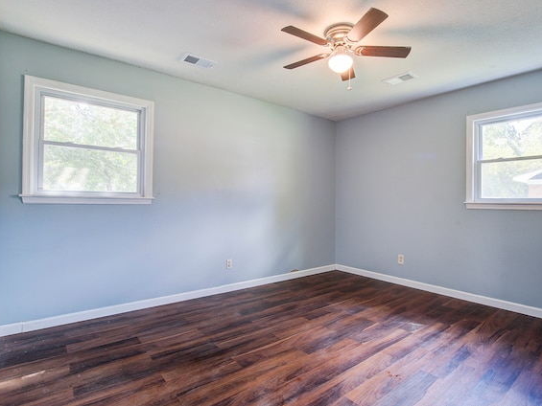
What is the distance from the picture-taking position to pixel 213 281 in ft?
13.0

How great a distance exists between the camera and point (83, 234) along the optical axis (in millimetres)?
3125

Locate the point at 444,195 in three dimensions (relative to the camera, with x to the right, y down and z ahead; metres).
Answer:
(2.25, -0.09, 3.96)

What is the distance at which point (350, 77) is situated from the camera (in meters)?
2.97

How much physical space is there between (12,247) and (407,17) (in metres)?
3.80

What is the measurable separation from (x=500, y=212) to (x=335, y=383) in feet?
9.19

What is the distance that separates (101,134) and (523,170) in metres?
4.51

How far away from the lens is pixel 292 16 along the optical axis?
2.42 metres

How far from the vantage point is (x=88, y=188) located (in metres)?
3.19

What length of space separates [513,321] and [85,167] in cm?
454

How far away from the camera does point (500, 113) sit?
343 cm

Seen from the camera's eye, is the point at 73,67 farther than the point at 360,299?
No

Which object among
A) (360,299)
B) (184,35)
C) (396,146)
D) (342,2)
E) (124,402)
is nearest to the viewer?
(124,402)

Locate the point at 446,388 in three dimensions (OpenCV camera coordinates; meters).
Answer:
(1.15, 1.21, 2.01)

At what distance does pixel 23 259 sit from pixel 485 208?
4.76 m

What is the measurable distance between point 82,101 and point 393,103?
3.82 metres

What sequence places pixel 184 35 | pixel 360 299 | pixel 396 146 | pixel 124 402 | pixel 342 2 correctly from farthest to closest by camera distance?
1. pixel 396 146
2. pixel 360 299
3. pixel 184 35
4. pixel 342 2
5. pixel 124 402

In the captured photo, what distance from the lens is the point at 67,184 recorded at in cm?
308

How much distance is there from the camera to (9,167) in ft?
9.20

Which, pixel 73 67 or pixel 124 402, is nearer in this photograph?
pixel 124 402

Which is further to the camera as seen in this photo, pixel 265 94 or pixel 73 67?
pixel 265 94

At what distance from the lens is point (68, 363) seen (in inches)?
92.5

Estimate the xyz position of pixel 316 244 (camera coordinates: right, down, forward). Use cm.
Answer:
(75, 69, 512)
